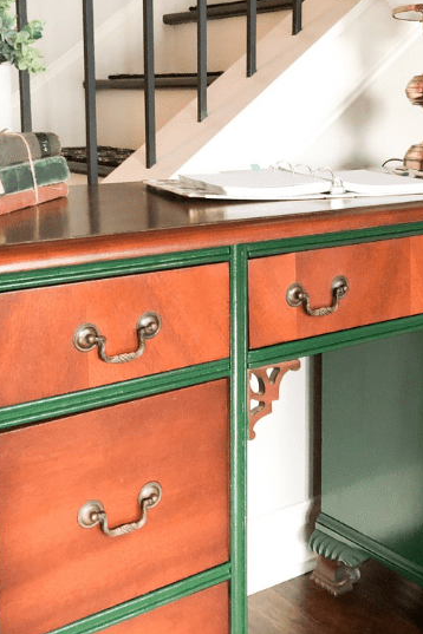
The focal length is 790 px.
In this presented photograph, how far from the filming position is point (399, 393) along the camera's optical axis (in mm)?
1638

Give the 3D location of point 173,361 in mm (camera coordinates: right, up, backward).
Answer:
(-42, -49, -889)

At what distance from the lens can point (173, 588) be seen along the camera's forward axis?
950 millimetres

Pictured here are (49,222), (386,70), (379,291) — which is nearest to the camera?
(49,222)

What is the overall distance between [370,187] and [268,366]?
0.31 meters

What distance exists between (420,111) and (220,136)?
57 cm

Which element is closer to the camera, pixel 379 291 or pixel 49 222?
pixel 49 222

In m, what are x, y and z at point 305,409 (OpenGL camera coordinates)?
(0.22, -0.22, -1.88)

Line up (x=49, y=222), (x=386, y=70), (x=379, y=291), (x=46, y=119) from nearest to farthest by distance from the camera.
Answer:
(x=49, y=222) → (x=379, y=291) → (x=386, y=70) → (x=46, y=119)

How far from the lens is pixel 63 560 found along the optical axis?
851 millimetres

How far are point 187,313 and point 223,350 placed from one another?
0.24 feet

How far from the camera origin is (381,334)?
1.08 meters

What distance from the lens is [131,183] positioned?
1288mm

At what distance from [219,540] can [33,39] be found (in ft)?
2.28

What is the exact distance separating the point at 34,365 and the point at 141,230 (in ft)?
0.57

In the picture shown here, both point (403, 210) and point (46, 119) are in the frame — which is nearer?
point (403, 210)

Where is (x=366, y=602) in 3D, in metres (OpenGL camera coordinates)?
(0.35, -0.64, -1.83)

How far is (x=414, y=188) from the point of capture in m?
1.14

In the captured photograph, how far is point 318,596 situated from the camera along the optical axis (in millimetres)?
1844

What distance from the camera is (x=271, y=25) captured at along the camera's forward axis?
1902 millimetres

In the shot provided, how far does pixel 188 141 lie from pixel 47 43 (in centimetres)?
112

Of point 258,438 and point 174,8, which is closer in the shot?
point 258,438

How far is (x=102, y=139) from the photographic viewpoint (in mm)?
2300
